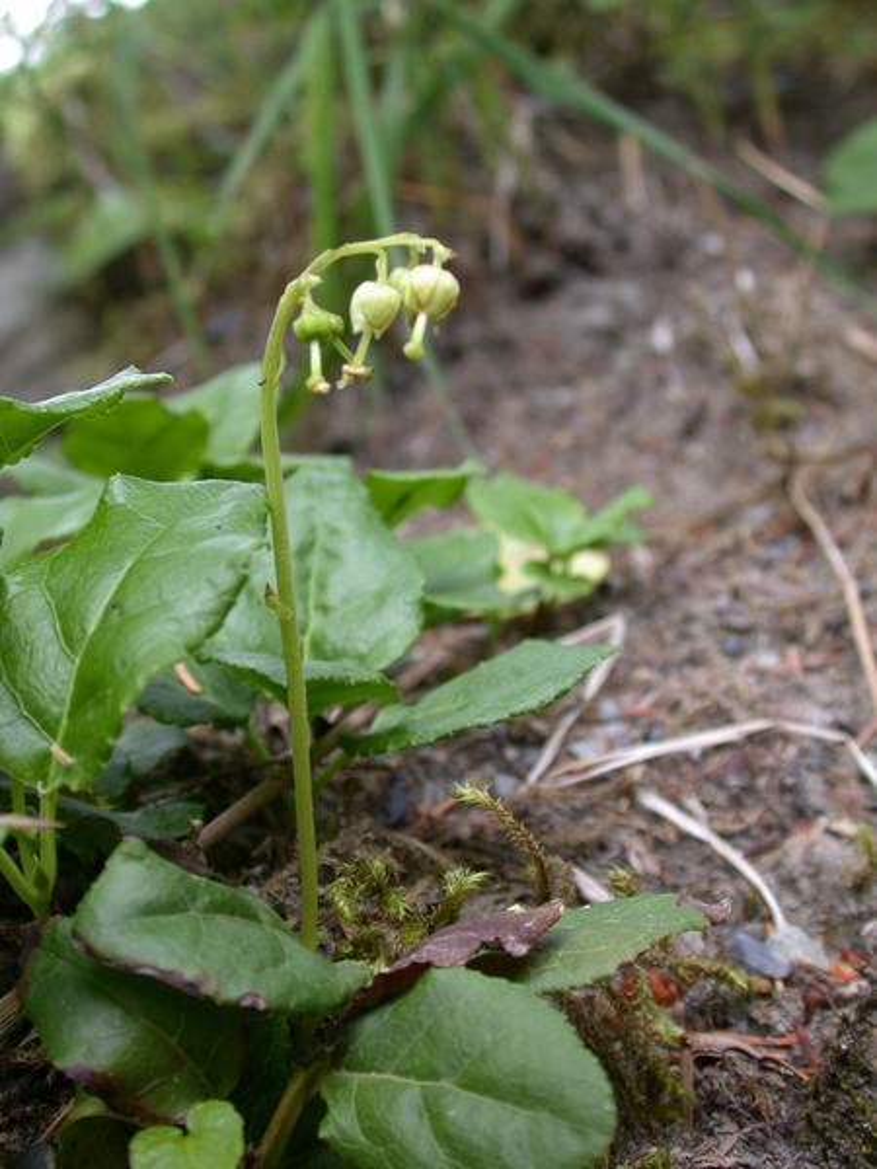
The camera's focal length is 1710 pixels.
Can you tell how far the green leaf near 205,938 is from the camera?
7.9 inches
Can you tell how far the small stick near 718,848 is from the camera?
10.7 inches
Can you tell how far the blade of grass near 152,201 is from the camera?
17.0 inches
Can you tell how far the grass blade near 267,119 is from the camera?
17.7 inches
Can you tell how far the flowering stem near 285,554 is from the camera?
8.6 inches
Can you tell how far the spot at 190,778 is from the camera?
10.8 inches
